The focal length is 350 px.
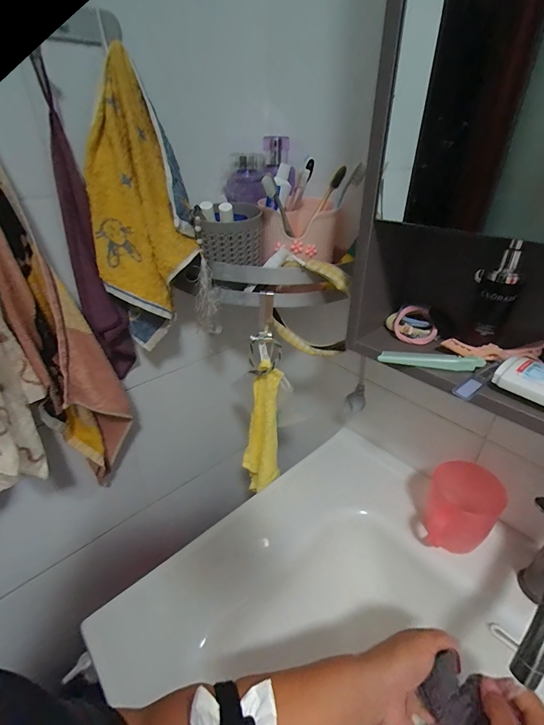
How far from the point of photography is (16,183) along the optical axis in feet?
1.198

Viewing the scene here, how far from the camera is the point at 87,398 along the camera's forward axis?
1.568 ft

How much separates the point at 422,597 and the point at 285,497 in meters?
0.234

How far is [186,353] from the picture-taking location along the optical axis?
647 mm

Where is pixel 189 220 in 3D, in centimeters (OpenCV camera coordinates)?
(-11.0, -19.0, 46.0)

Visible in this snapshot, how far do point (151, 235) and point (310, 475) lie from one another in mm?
461

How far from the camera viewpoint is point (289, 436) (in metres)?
0.862

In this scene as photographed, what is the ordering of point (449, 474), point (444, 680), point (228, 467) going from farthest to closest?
point (228, 467)
point (449, 474)
point (444, 680)

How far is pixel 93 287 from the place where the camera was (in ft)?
1.473

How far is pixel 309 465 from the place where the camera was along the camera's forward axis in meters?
0.632

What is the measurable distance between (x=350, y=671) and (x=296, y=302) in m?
0.429

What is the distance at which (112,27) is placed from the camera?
0.375 meters

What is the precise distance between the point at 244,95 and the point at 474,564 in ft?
2.486

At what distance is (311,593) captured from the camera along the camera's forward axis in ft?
1.595

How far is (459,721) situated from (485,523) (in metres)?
0.206

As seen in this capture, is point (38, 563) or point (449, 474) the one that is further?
point (38, 563)

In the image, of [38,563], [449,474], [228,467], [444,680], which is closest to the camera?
[444,680]

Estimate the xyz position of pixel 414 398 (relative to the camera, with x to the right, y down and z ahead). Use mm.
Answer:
(225, 57, 547)

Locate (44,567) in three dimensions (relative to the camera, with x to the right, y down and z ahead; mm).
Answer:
(-422, 381, 642)

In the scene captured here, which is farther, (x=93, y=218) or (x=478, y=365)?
(x=93, y=218)

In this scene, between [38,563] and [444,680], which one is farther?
[38,563]

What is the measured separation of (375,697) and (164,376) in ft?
1.715

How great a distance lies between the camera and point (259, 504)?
1.816ft
